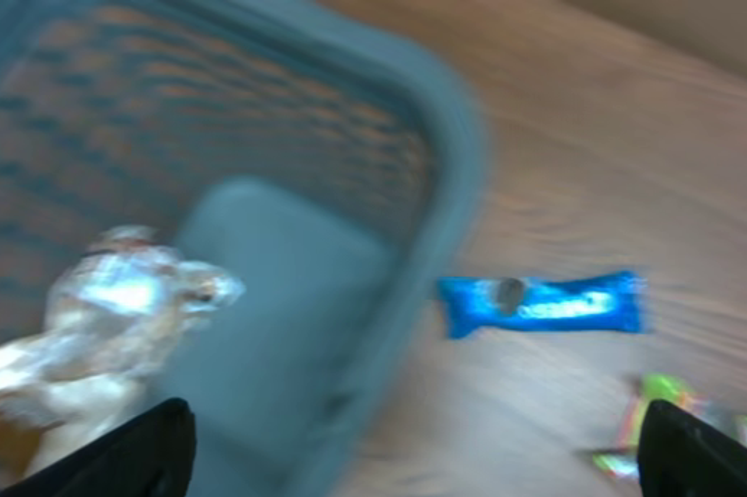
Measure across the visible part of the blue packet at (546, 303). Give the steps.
Actual size ~ 18.3 cm
Opposite edges: (446, 307), (638, 301)
Apparent size = sqrt((638 - 446)**2 + (307 - 301)**2) = 192 px
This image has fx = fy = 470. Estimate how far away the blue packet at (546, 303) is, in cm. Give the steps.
Distance = focal length * actual size / apparent size = 470 * 18.3 / 192 = 44.8 cm
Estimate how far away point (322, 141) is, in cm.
33.1
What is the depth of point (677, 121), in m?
0.51
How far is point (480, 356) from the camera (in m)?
0.46
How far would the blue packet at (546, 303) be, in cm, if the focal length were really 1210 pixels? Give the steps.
Distance = focal length * actual size / apparent size = 1210 * 18.3 / 192 = 115.3 cm
